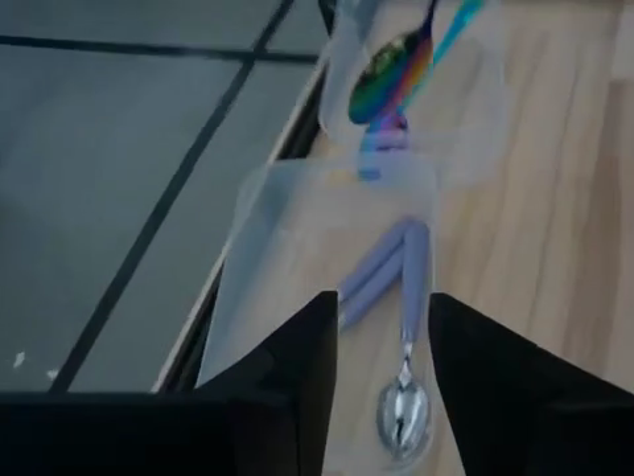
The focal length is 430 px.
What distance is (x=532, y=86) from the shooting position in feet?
1.22

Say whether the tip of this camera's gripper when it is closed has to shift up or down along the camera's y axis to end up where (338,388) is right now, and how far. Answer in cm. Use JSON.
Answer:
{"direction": "down", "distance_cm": 8.8}

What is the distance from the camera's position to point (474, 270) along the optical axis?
31.5cm

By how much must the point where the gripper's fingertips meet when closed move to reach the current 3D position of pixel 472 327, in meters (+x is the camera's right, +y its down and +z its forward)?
(0.011, -0.003, -0.027)

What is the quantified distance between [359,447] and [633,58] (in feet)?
1.30

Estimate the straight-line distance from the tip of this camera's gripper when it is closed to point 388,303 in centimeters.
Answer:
22.1

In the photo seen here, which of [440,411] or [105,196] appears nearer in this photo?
[440,411]

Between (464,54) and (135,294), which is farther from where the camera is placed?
(135,294)

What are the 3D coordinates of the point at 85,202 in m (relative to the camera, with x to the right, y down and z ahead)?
(-0.954, -0.144, 1.840)

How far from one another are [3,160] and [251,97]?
50.90 inches

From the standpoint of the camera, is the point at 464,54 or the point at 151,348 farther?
the point at 151,348

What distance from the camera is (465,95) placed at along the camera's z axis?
39.2cm

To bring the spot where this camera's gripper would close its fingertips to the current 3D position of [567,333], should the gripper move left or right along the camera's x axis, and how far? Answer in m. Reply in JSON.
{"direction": "right", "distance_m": 0.150}

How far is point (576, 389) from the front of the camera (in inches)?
2.26

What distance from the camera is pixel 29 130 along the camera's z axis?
2.23 metres

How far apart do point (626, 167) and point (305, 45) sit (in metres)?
1.78

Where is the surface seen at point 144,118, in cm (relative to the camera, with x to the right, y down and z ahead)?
(-77.3, -53.9, 199.2)

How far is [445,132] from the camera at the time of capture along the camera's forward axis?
38.0 centimetres

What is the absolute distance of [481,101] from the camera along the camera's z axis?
1.258 feet

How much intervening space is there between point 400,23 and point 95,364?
1421 mm

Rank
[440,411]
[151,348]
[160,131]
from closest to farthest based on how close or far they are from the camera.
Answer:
[440,411] < [151,348] < [160,131]

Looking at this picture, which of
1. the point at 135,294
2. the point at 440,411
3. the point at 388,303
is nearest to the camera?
the point at 440,411

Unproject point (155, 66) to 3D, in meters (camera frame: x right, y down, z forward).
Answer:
(-0.789, -0.840, 2.163)

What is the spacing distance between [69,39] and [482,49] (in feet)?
9.29

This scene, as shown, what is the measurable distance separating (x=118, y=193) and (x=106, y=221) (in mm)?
130

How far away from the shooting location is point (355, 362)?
311 mm

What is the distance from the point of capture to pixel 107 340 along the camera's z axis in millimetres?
1469
